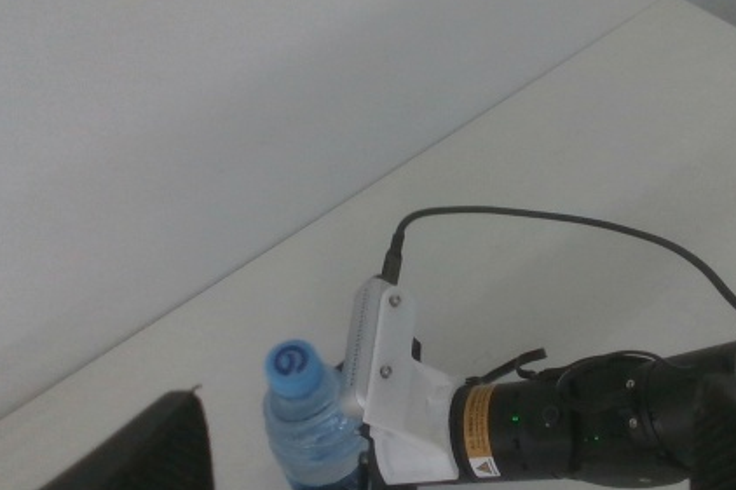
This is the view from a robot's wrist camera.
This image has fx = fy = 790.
The distance separating the bottle at [304, 414] from the fingertips is 333mm.
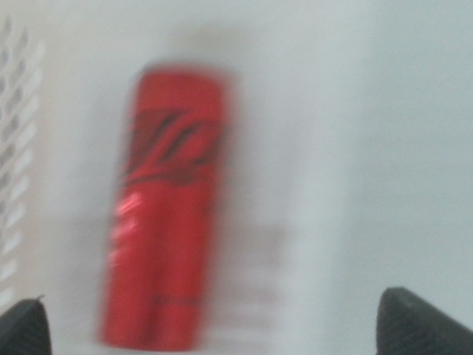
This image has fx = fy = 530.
The distance separating the red drink can at [163, 207] from the fingertips is 139mm.
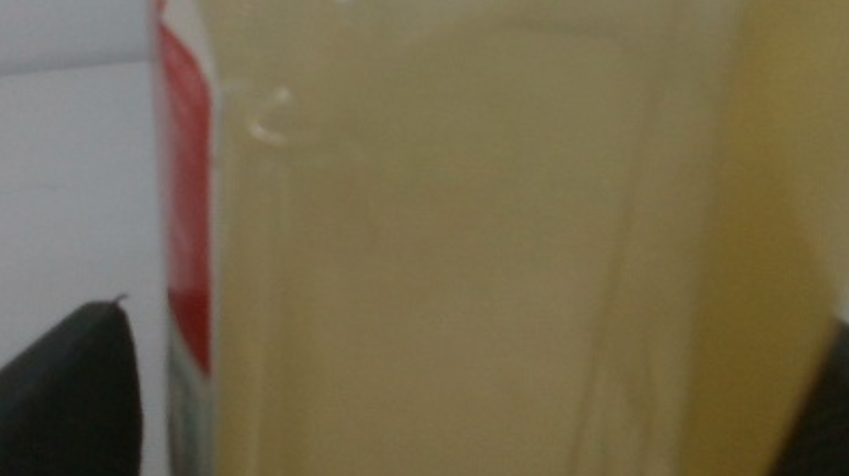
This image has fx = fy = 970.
The distance separating the yellow bottle at [529, 138] from the fingertips is 179mm.
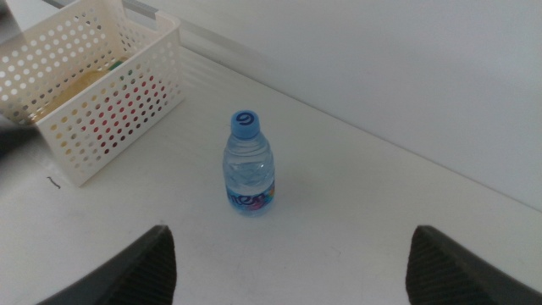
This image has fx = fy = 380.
The distance separating the white perforated dustbin at [94, 87] from the fingertips is 440mm.
